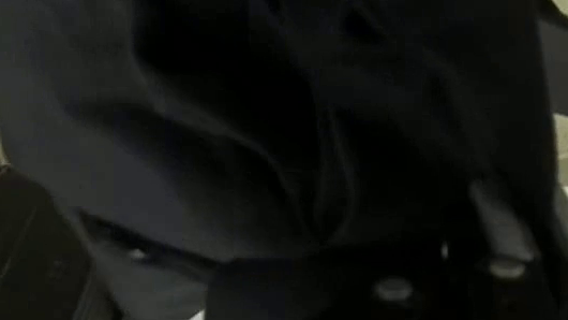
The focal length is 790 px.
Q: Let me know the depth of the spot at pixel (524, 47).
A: 0.148 meters or so.
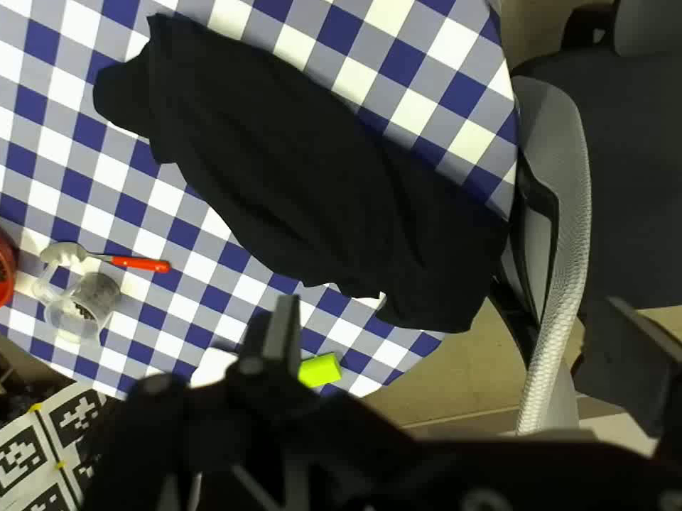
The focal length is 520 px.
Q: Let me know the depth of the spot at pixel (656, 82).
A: 0.816 meters or so.
